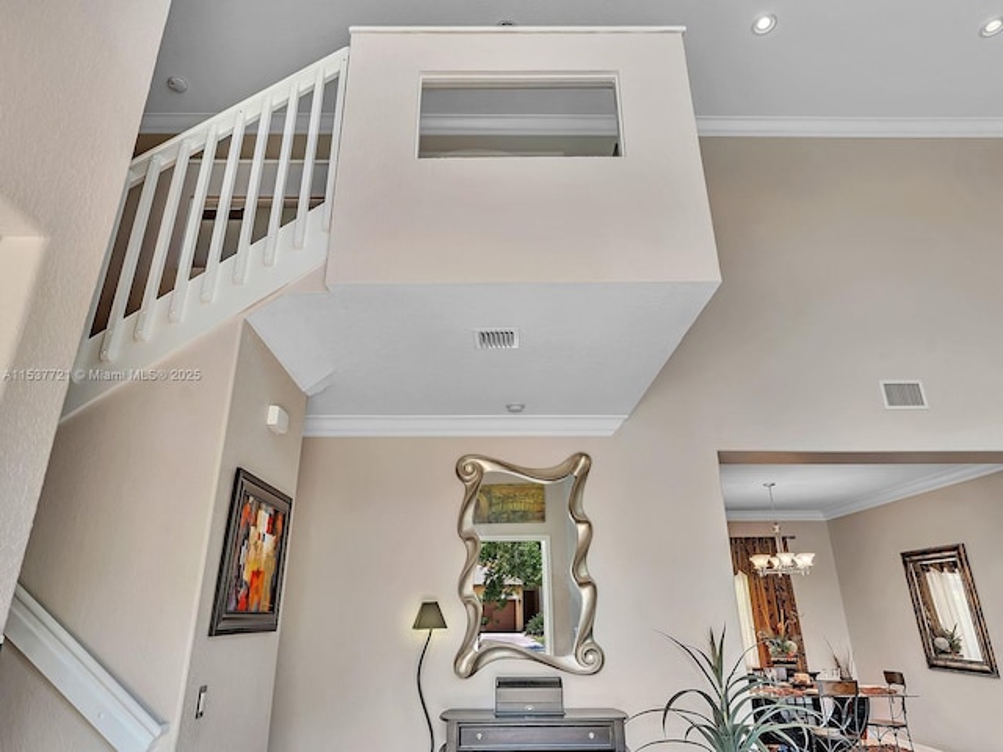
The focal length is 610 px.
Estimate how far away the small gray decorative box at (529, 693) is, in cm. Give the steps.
Endpoints: (495, 695), (563, 695)
Real size ~ 38.6 cm
Apparent size = 563 - 495 = 68 px
Depth = focal length * real size / apparent size = 610 * 38.6 / 68 = 346.3 cm
